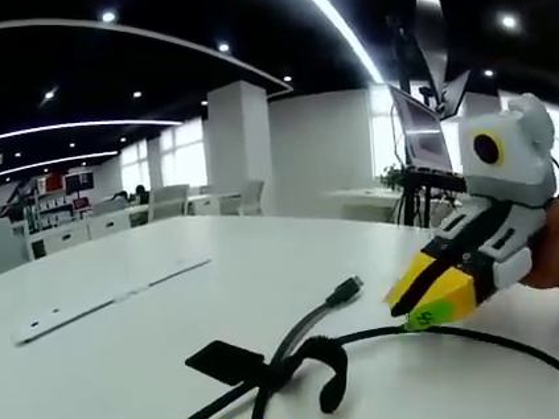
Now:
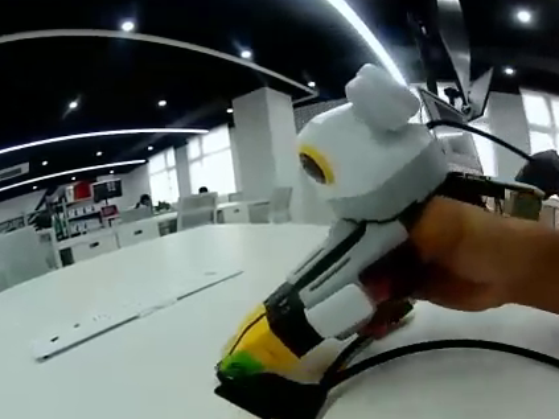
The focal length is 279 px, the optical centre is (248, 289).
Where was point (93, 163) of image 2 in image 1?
[66, 154]
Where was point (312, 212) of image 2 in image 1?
[284, 205]
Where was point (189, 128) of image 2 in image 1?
[163, 120]
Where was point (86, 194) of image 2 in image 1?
[58, 187]
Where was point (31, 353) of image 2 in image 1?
[11, 338]
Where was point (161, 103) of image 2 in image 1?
[136, 95]
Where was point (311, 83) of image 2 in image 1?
[287, 78]
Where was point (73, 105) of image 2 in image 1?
[49, 95]
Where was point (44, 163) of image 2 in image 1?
[17, 154]
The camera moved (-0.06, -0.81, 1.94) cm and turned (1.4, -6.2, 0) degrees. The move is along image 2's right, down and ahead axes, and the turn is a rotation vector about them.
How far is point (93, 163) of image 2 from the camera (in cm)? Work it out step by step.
Same point in image 1: (66, 154)
Lens distortion: too large to triangulate
Depth by eye ≈ 555.9 cm
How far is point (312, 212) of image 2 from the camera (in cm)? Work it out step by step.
Same point in image 1: (284, 205)
Lens distortion: small
With the camera's turn undone = (284, 205) rotated by (-1.4, 6.2, 0) degrees = (315, 211)
Disparity in x = 315 − 312 = 3 px, too small to triangulate
Depth by eye ≈ 534.5 cm
